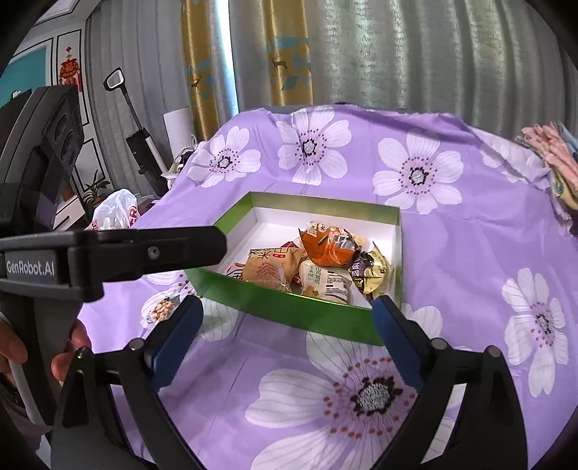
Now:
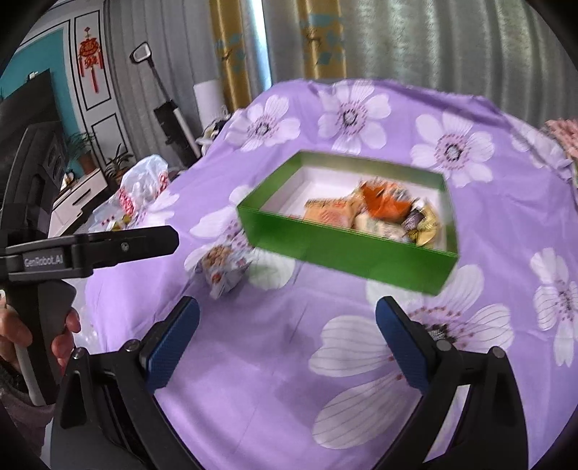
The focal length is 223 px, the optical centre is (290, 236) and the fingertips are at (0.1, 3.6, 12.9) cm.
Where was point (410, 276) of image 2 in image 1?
[351, 328]
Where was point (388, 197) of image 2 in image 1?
[331, 245]
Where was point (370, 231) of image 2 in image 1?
[311, 282]
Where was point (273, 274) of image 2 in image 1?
[217, 325]
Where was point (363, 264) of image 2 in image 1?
[302, 318]
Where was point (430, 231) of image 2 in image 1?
[377, 278]
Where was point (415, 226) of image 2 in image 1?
[361, 274]
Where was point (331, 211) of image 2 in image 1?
[270, 263]
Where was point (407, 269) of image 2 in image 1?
[347, 323]
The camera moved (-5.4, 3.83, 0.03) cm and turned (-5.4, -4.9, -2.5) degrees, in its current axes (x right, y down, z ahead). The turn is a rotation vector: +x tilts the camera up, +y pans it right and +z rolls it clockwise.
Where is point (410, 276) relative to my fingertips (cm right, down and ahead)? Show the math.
Match in image 1: (351, 328)
Lens distortion: too large to triangulate
Depth by eye ≈ 21.5 cm
Right of the camera ≈ 13.1 cm
Down from the camera ≈ 4.3 cm
Offset = (right, down, depth) − fingertips = (13.1, 4.3, 21.5) − (0.1, 3.6, 12.9) = (13.0, 0.7, 8.6) cm
Between the fingers? no
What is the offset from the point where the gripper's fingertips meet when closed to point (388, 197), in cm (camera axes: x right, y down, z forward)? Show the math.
Match in image 1: (331, 245)
Lens distortion: too large to triangulate
Depth by eye ≈ 26.9 cm
Right of the camera ≈ 12.9 cm
Down from the camera ≈ -5.1 cm
Offset = (right, down, depth) − fingertips = (12.9, -5.1, 26.9) − (0.1, 3.6, 12.9) = (12.8, -8.7, 14.0) cm
Between the fingers? no
